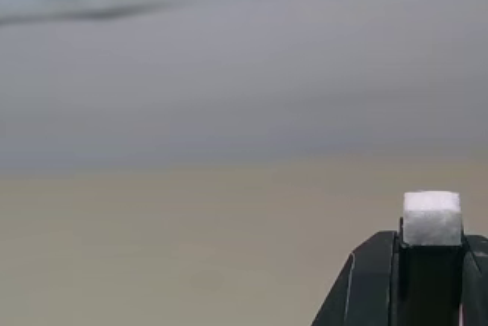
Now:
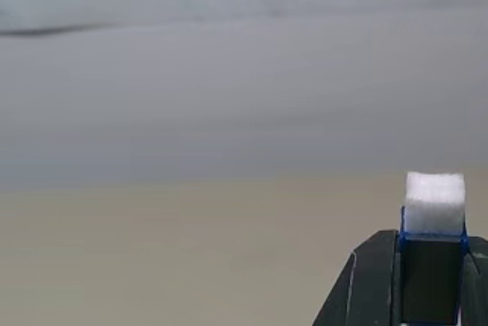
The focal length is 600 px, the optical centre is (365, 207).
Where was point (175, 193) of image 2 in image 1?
[236, 175]
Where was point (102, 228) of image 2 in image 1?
[165, 210]
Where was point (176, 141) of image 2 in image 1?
[238, 120]
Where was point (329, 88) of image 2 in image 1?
[391, 67]
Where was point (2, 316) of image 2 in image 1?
[71, 299]
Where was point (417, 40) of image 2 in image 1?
[482, 16]
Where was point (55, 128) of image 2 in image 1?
[123, 107]
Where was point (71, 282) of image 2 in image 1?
[136, 267]
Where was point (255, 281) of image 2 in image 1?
[312, 271]
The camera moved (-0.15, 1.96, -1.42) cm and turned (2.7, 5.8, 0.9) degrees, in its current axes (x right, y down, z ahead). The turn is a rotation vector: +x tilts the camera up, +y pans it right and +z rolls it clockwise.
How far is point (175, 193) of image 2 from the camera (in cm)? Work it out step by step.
Same point in image 1: (236, 175)
Lens distortion: small
Without the rotation = (236, 175) rotated by (-2.7, -5.8, -0.9) degrees = (171, 205)
Disparity in y = 205 - 193 = 12 px
Pixels from centre = 205 - 207 = -2 px
Depth = (focal length · move down - pixels from centre · move ahead) / disparity = (600 · 1.96 - (-2) · (-1.42)) / 12 = (1176 - 2.84) / 12 = 1173.16 / 12 = 97.8 cm
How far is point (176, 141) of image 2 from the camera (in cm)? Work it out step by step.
Same point in image 1: (238, 120)
Lens distortion: small
Without the rotation = (238, 120) rotated by (-2.7, -5.8, -0.9) degrees = (173, 149)
Disparity in y = 149 - 141 = 8 px, too small to triangulate
Estimated depth ≈ 138.9 cm
